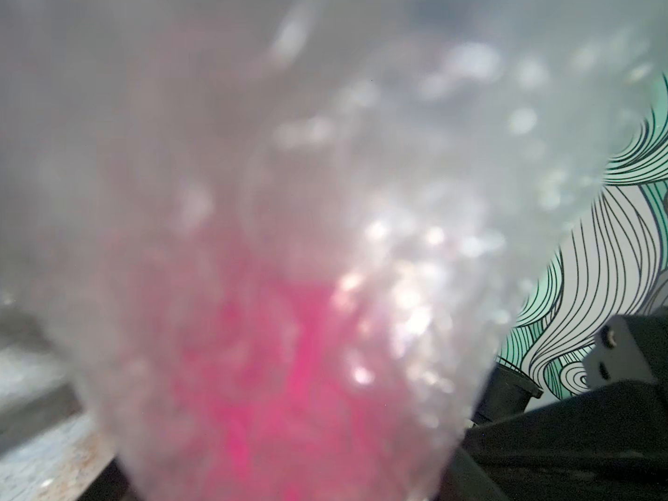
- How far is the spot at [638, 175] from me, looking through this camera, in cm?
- Close to 54.4 centimetres.
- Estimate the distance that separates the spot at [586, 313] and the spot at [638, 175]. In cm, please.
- Around 23.9 centimetres.
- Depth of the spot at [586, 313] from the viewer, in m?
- Close to 0.653 metres.
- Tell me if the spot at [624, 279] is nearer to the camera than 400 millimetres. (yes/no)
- No.
